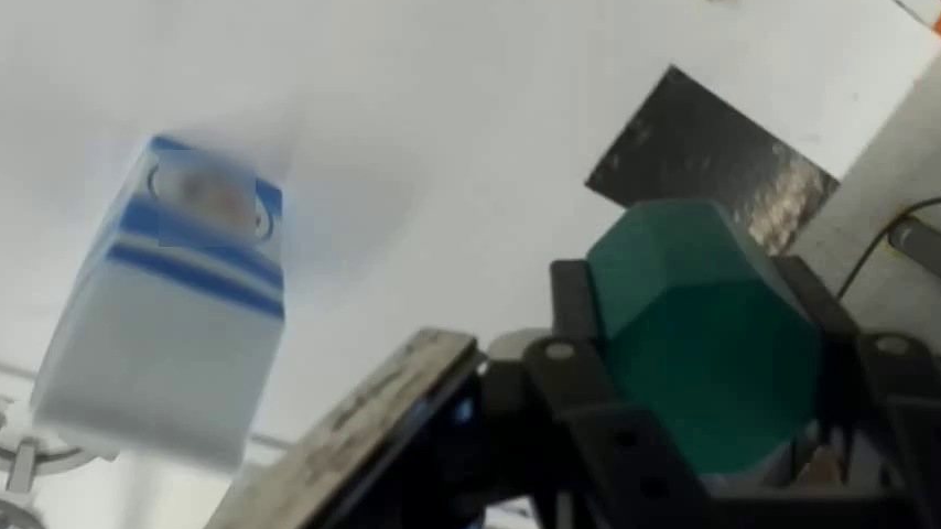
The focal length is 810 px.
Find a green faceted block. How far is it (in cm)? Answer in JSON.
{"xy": [709, 358], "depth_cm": 13.6}
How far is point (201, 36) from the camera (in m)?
0.221
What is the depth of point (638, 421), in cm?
10.1
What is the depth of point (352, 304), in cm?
26.8
